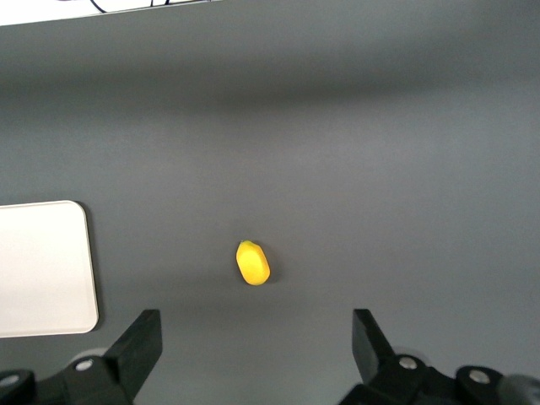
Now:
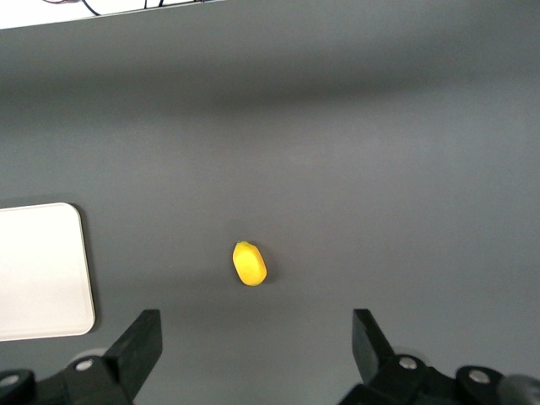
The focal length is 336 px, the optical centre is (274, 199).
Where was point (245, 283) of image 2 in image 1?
[248, 282]
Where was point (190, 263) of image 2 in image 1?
[193, 262]
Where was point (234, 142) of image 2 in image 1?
[239, 141]
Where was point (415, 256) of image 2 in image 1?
[418, 257]
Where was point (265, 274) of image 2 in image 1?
[268, 274]
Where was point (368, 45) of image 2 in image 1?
[374, 46]
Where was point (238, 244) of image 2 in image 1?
[241, 243]
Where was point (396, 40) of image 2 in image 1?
[402, 41]
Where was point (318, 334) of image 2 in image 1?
[320, 334]
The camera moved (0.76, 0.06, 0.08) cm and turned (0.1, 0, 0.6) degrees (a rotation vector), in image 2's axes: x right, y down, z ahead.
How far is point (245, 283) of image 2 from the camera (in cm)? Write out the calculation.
In image 1: (248, 282)
Lens distortion: small
Corrected for the turn = (248, 282) rotated by (-0.1, 0, -0.6) degrees = (249, 283)
Shift in x = 249 - 245 = 4 px, too small to triangulate
Depth by eye: about 58.9 cm
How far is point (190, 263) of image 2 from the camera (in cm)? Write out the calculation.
In image 1: (193, 262)
Lens distortion: small
Corrected for the turn = (193, 262) rotated by (-0.1, 0, -0.6) degrees = (194, 263)
Shift in x = 194 - 190 = 4 px, too small to triangulate
Depth by eye: about 61.5 cm
